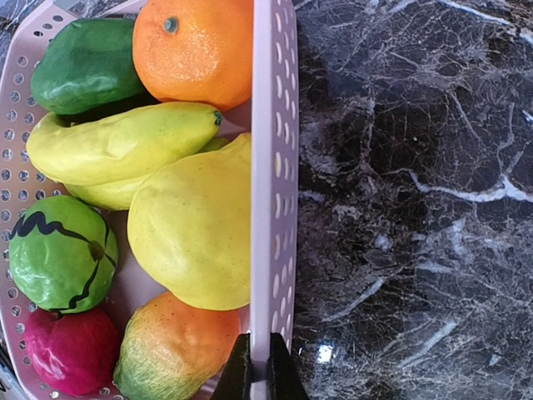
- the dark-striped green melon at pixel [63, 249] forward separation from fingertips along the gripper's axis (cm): 5
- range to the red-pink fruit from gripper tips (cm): 13
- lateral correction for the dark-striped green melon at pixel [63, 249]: left
